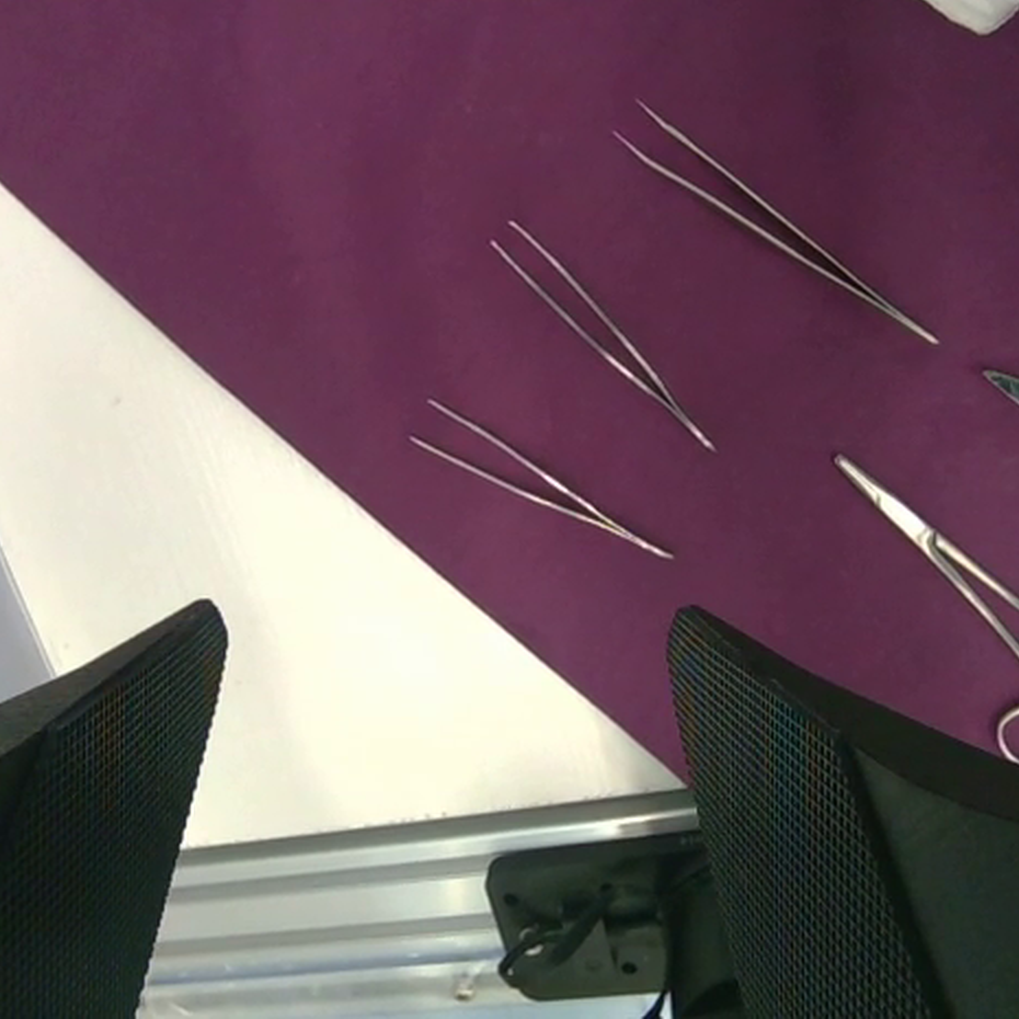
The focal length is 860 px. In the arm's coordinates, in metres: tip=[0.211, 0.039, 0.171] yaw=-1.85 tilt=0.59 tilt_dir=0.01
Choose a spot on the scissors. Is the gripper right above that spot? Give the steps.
Scissors: at (934, 546)
Going straight down, the gripper lands at: (535, 427)
Error right in the image ≈ 0.137 m
Error up in the image ≈ -0.037 m
Image right, in the arm's axes = (cos(yaw), sin(yaw)) = (cos(-1.85), sin(-1.85)) = (-0.276, -0.961)
Image up, in the arm's axes = (-sin(yaw), cos(yaw)) = (0.961, -0.276)
Move = error right * image right + error up * image up = 0.137 * (-0.276, -0.961) + (-0.037) * (0.961, -0.276) = (-0.073, -0.121) m
Goal = tip + move = (0.211, 0.039) + (-0.073, -0.121) = (0.138, -0.082) m
Length of the move = sqrt((-0.073)^2 + (-0.121)^2) = 0.141 m
Lined up (within 0.02 m)? 0.141 >= 0.02, so no
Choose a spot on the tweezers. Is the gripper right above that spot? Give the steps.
Tweezers: at (809, 253)
Going straight down, the gripper lands at: (535, 427)
Error right in the image ≈ 0.085 m
Error up in the image ≈ 0.060 m
Image right, in the arm's axes = (cos(yaw), sin(yaw)) = (cos(-1.85), sin(-1.85)) = (-0.276, -0.961)
Image up, in the arm's axes = (-sin(yaw), cos(yaw)) = (0.961, -0.276)
Move = error right * image right + error up * image up = 0.085 * (-0.276, -0.961) + 0.060 * (0.961, -0.276) = (0.034, -0.098) m
Goal = tip + move = (0.211, 0.039) + (0.034, -0.098) = (0.245, -0.059) m
Length of the move = sqrt(0.034^2 + (-0.098)^2) = 0.104 m
Lined up (within 0.02 m)? 0.104 >= 0.02, so no
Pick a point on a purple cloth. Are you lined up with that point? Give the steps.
Purple cloth: at (288, 154)
Going straight down, the gripper lands at: (535, 427)
Error right in the image ≈ -0.085 m
Error up in the image ≈ 0.090 m
Image right, in the arm's axes = (cos(yaw), sin(yaw)) = (cos(-1.85), sin(-1.85)) = (-0.276, -0.961)
Image up, in the arm's axes = (-sin(yaw), cos(yaw)) = (0.961, -0.276)
Move = error right * image right + error up * image up = -0.085 * (-0.276, -0.961) + 0.090 * (0.961, -0.276) = (0.110, 0.057) m
Goal = tip + move = (0.211, 0.039) + (0.110, 0.057) = (0.321, 0.096) m
Length of the move = sqrt(0.110^2 + 0.057^2) = 0.124 m
Lined up (within 0.02 m)? 0.124 >= 0.02, so no
